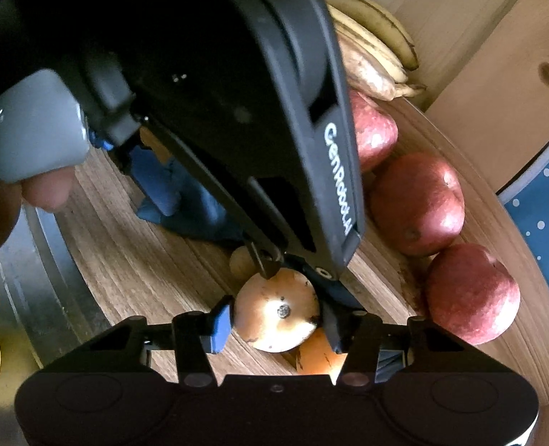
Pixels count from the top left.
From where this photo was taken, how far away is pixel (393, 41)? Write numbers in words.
fifteen centimetres
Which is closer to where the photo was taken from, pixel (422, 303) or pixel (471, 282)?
pixel (471, 282)
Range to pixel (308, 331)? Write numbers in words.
thirteen centimetres
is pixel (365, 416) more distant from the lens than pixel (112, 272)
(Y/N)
N
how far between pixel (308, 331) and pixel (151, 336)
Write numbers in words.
nine centimetres
